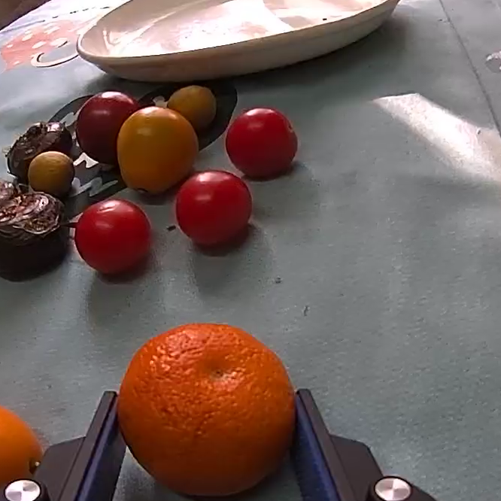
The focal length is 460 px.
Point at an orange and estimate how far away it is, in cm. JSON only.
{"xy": [207, 407], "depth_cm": 9.9}
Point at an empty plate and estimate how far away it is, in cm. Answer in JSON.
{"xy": [243, 18], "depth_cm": 33.4}
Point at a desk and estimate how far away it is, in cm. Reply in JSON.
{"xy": [480, 247], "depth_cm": 13.6}
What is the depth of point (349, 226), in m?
0.163
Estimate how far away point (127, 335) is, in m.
0.161
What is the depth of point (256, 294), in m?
0.157
